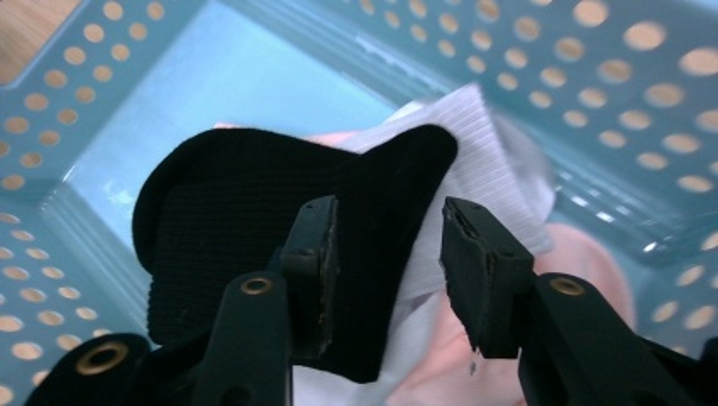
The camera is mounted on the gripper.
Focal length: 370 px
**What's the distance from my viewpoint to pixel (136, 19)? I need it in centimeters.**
19.4

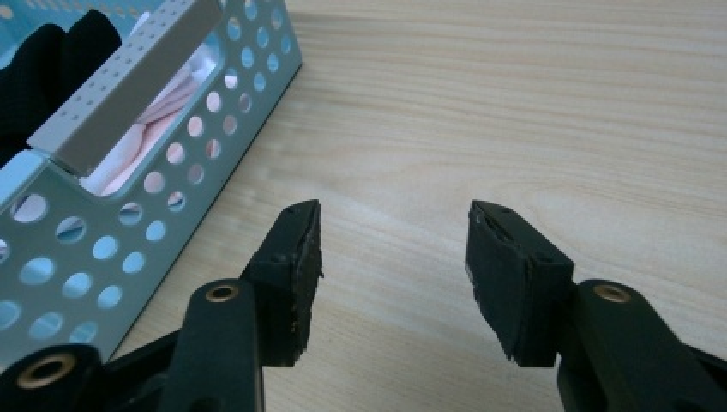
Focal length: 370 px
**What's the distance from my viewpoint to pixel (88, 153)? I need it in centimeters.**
10.9

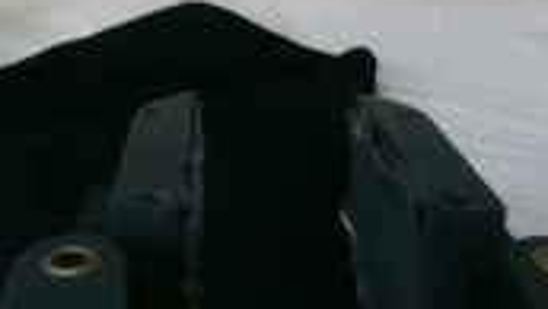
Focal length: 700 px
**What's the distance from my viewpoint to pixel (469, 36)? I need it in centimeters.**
18.1

